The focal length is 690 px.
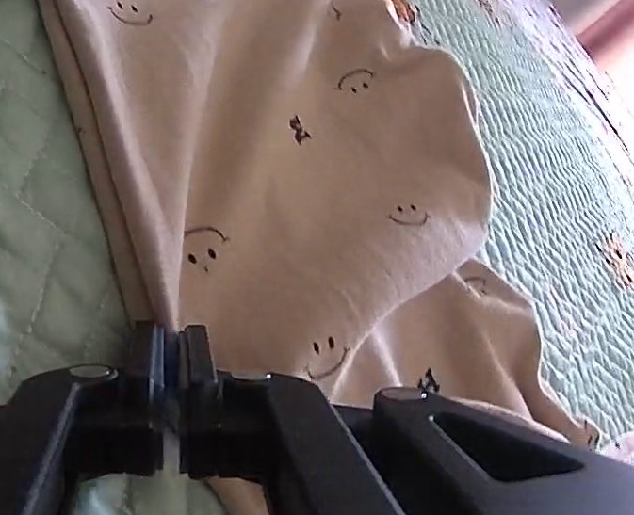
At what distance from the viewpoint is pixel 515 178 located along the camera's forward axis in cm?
48.5

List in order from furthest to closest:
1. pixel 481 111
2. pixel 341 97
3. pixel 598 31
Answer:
pixel 598 31 → pixel 481 111 → pixel 341 97

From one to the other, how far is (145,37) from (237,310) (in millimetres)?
98

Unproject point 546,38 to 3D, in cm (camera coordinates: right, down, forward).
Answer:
(42.4, -37.3, 117.6)

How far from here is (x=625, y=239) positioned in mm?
703

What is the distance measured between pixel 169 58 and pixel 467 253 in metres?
0.131

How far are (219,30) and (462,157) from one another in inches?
4.36

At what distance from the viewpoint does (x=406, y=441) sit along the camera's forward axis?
0.272 feet

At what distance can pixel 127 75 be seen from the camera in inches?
8.06

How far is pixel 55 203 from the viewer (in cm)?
16.7

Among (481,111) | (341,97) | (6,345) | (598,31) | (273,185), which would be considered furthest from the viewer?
(598,31)

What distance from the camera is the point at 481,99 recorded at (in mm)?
544

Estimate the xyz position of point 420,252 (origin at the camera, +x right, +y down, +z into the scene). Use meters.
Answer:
(0.035, -0.001, 0.239)

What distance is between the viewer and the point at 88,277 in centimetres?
16.5

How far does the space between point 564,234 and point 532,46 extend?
22.56 inches

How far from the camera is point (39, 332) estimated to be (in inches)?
5.76

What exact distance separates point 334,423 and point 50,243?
102 mm

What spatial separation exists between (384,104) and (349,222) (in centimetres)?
8.4

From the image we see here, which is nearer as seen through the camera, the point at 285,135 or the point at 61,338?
the point at 61,338

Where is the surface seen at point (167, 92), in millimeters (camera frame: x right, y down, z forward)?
(-46, -52, 213)

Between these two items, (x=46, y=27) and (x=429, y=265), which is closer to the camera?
(x=46, y=27)

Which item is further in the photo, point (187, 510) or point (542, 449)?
point (187, 510)

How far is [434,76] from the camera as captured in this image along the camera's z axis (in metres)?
0.312
